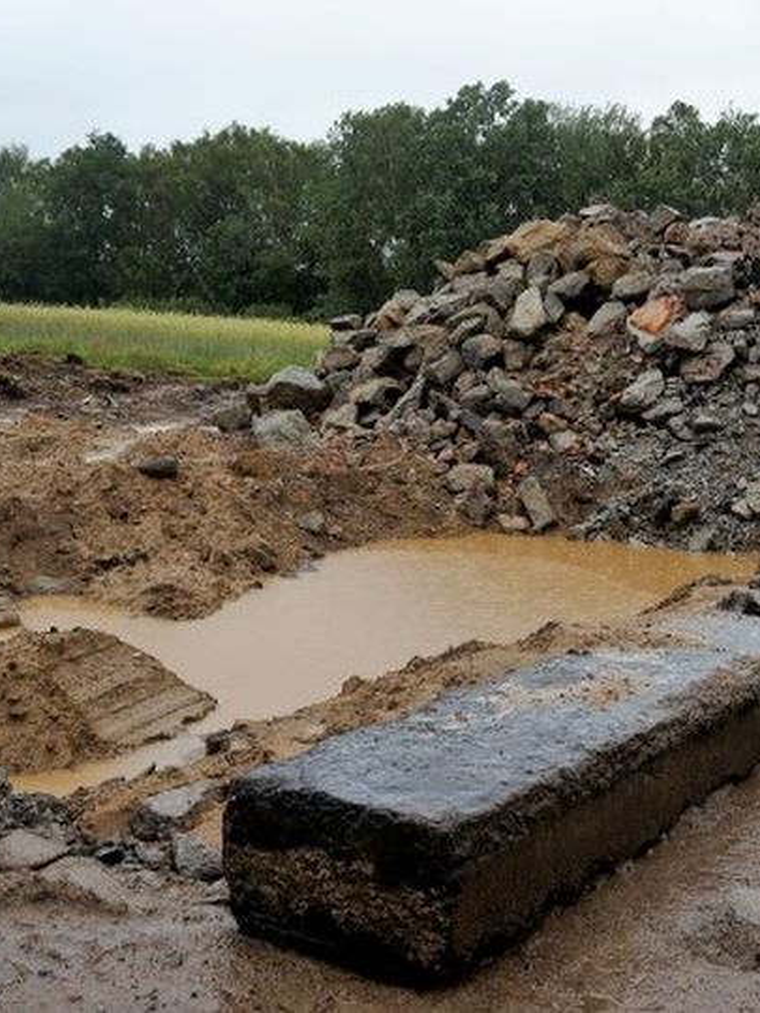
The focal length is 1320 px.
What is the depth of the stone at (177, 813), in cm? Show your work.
Endpoints: (128, 825), (224, 796)
Real size ≈ 23.4 cm
Apparent size = √((224 − 128)² + (825 − 796)²) = 100 px
Depth = focal length × real size / apparent size = 1320 × 23.4 / 100 = 308.9 cm
